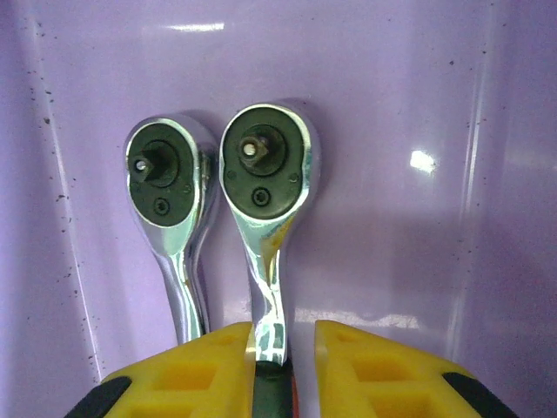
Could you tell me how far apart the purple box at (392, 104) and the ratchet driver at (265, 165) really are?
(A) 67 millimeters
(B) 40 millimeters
B
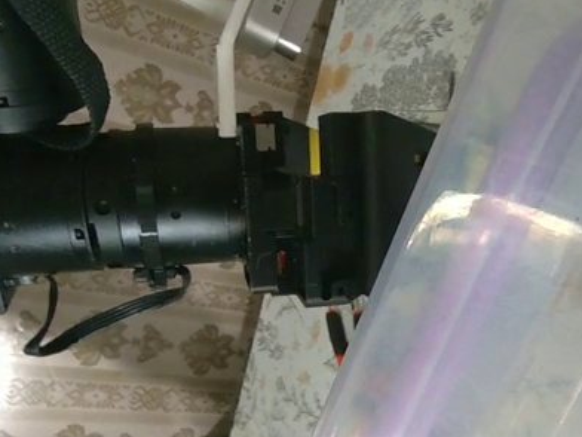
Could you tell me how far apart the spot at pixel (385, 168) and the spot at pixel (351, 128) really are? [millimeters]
17 millimeters
